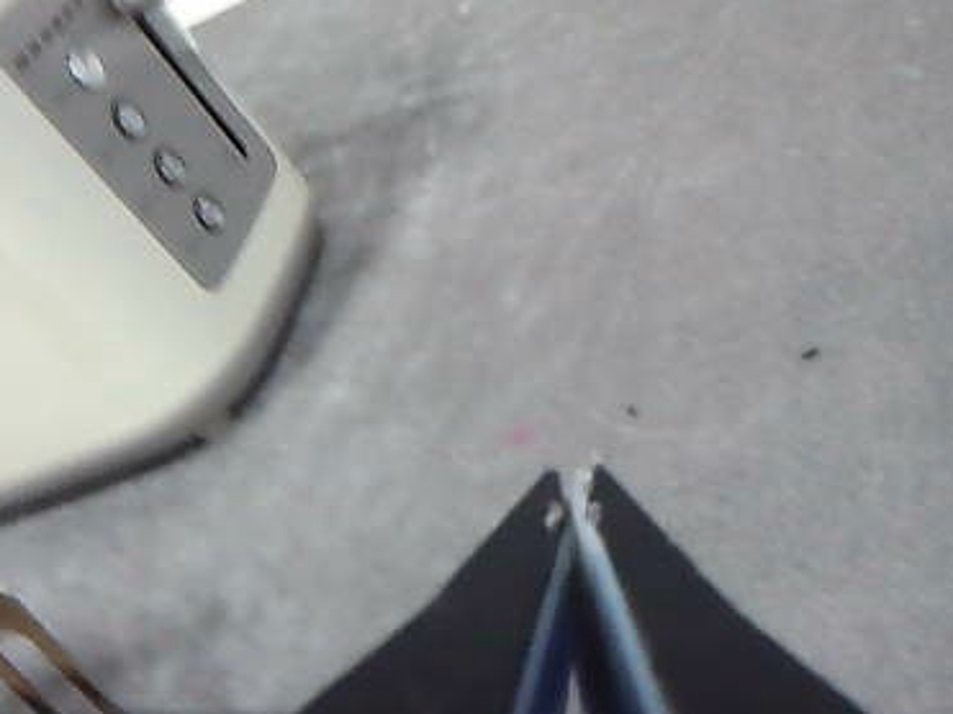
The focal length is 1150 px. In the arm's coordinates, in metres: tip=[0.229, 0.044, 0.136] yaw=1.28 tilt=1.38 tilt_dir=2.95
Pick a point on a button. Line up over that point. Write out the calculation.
Button: pixel (88, 68)
Spot straight below the gripper: below the image
Error right in the image ~ -0.168 m
Error up in the image ~ 0.262 m
Image right, in the arm's axes = (cos(yaw), sin(yaw)) = (cos(1.28), sin(1.28)) = (0.287, 0.958)
Image up, in the arm's axes = (-sin(yaw), cos(yaw)) = (-0.958, 0.287)
Move = error right * image right + error up * image up = -0.168 * (0.287, 0.958) + 0.262 * (-0.958, 0.287) = (-0.299, -0.086) m
Goal = tip + move = (0.229, 0.044) + (-0.299, -0.086) = (-0.070, -0.042) m
Distance to move = sqrt((-0.299)**2 + (-0.086)**2) = 0.311 m
Lined up to begin with (within 0.02 m)? 0.311 >= 0.02, so no
